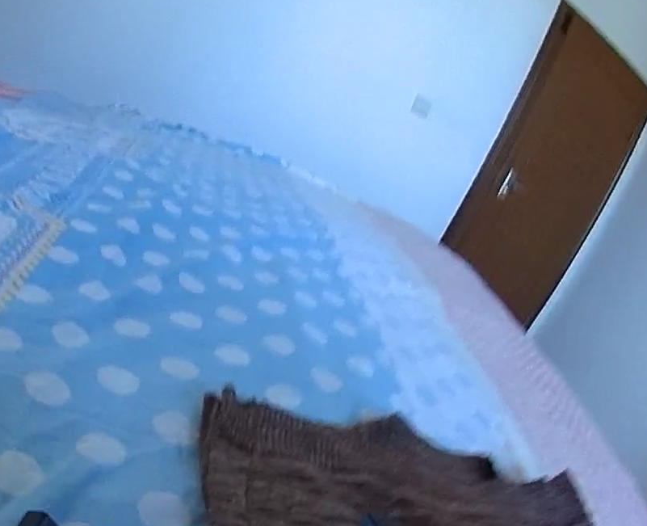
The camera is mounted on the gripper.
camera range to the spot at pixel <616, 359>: 236.7 centimeters
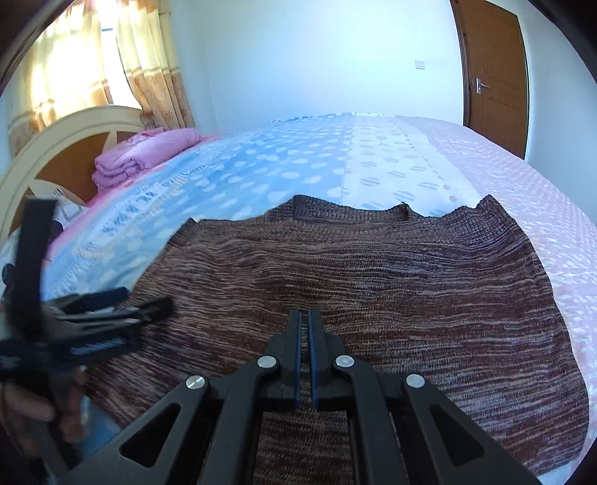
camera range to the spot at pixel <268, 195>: 33.9 centimeters
